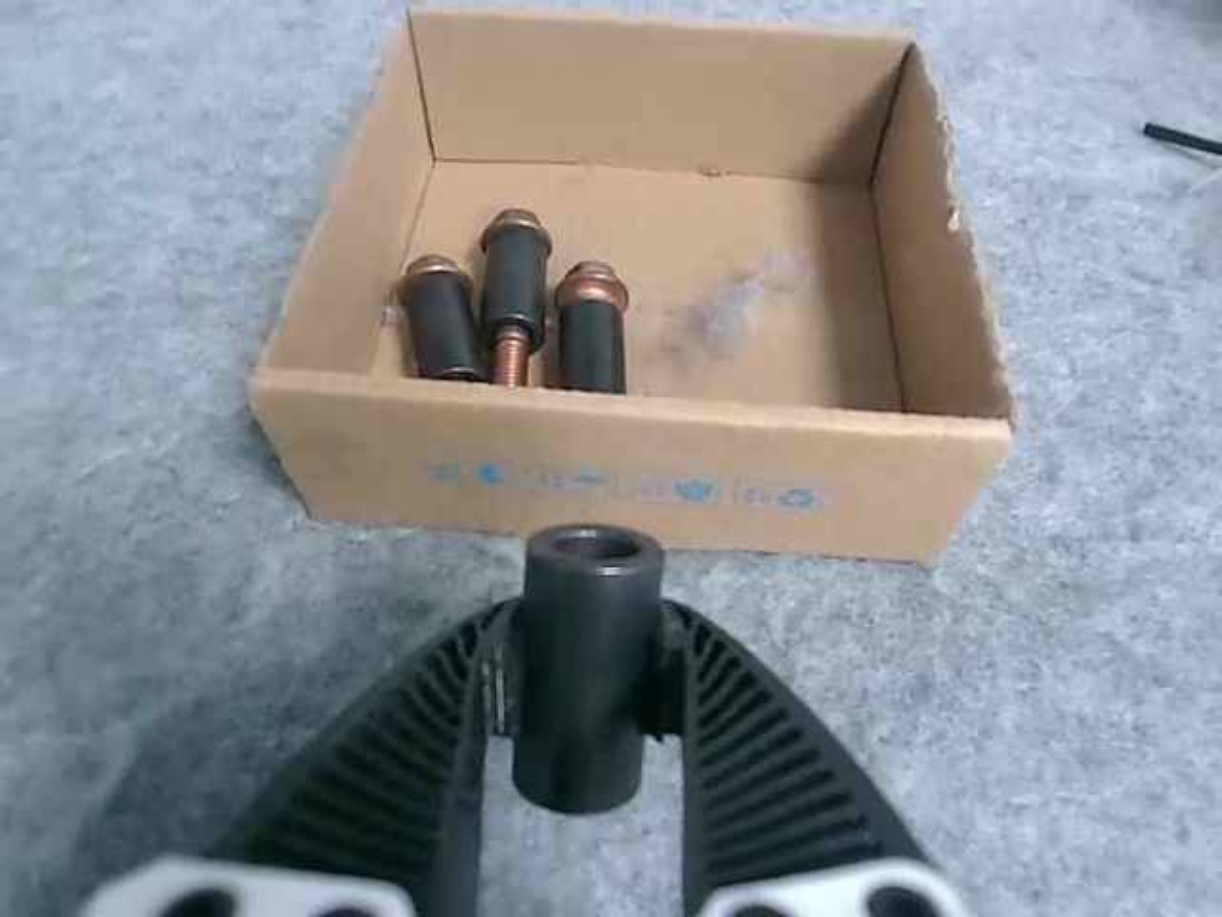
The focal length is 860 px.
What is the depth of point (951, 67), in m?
0.340
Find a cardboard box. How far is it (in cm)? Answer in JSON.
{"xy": [753, 170], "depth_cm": 28.9}
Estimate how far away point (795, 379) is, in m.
0.239
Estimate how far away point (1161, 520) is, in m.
0.217
